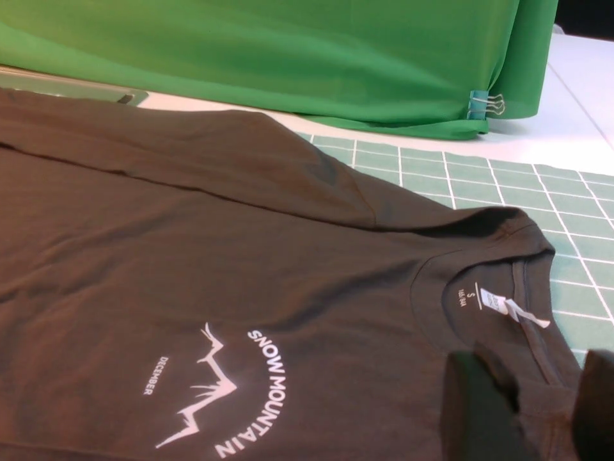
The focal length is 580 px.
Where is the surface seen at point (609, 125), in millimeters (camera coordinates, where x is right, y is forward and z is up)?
(396, 757, 138)

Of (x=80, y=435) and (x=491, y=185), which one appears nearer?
(x=80, y=435)

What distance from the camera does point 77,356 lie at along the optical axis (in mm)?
335

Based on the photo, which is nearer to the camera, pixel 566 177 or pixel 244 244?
pixel 244 244

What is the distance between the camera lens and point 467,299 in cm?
41.2

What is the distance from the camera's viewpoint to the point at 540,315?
401mm

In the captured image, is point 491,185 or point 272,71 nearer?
point 491,185

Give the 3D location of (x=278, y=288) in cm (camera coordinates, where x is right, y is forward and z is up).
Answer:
(-2.0, 40.6, -4.1)

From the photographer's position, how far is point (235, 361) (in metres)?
0.34

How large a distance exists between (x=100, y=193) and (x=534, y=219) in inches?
14.99

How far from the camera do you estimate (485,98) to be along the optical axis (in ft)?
2.17

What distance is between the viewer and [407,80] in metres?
0.66

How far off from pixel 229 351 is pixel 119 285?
0.10 metres

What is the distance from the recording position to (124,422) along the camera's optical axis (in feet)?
0.98

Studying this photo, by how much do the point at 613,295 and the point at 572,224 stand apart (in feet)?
0.34

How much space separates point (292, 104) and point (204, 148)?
0.493 ft

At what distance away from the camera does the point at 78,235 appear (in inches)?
17.20

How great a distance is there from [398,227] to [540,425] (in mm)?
206

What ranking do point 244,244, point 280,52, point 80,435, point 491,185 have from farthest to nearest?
point 280,52, point 491,185, point 244,244, point 80,435

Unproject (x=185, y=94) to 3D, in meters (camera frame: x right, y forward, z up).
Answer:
(-0.144, 0.697, 0.161)

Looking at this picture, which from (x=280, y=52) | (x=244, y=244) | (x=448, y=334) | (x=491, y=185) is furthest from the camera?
(x=280, y=52)

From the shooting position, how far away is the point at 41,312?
0.36 meters

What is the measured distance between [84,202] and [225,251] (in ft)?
0.43
